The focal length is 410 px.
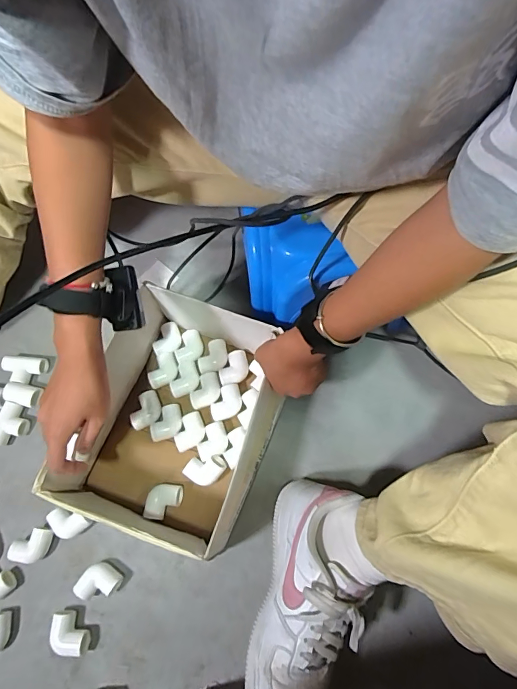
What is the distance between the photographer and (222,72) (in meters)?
0.252

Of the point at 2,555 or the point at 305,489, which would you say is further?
the point at 2,555

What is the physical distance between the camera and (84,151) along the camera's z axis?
0.352 meters

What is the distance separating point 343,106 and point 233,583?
53.0 centimetres

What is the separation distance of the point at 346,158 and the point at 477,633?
1.266 feet

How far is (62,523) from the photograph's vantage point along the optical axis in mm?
540

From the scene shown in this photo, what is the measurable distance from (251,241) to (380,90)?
32.0 centimetres

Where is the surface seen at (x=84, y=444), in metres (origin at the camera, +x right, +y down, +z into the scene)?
(-0.189, 0.109, 0.443)

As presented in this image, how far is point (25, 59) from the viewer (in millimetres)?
255

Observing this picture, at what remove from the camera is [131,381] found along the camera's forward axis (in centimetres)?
60.4

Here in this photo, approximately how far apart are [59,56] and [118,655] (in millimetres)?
609

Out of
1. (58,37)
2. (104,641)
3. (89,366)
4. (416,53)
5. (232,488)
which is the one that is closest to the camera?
(416,53)

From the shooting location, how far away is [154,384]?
600mm

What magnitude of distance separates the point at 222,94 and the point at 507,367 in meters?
0.265

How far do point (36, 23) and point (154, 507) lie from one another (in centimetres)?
50.1

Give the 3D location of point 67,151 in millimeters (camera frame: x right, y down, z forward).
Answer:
(-162, -163, 345)

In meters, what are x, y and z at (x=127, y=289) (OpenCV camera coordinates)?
(-0.137, -0.057, 0.429)

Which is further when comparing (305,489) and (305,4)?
(305,489)

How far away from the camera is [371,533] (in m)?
0.388

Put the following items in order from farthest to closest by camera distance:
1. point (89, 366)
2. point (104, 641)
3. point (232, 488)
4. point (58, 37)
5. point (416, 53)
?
point (104, 641)
point (232, 488)
point (89, 366)
point (58, 37)
point (416, 53)

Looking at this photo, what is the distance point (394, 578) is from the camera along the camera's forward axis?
14.84 inches

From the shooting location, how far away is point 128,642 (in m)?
0.502

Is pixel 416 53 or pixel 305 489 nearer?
pixel 416 53
